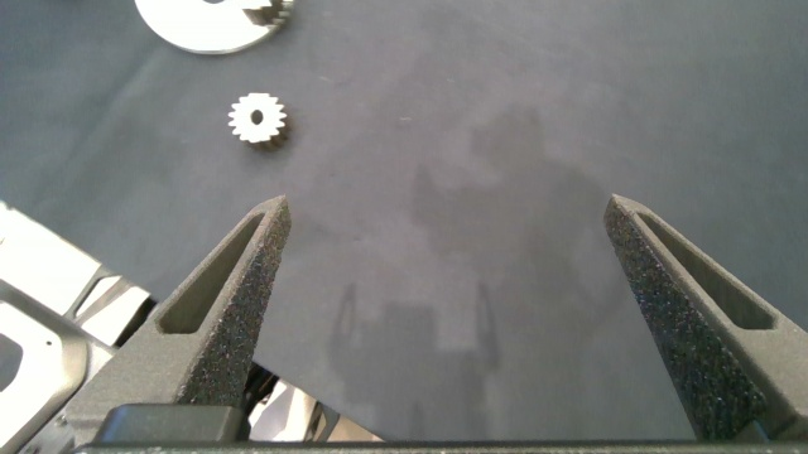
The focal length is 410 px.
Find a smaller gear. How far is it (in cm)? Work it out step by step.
Location: (259, 115)
Edges: (232, 119), (284, 119)
Apparent size = 284 - 232 = 52 px
True size ≈ 4.1 cm
Distance from the camera = focal length · true size / apparent size = 410 · 4.1 / 52 = 32.3 cm
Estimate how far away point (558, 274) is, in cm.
33.3
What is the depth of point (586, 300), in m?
0.330
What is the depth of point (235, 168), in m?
0.343
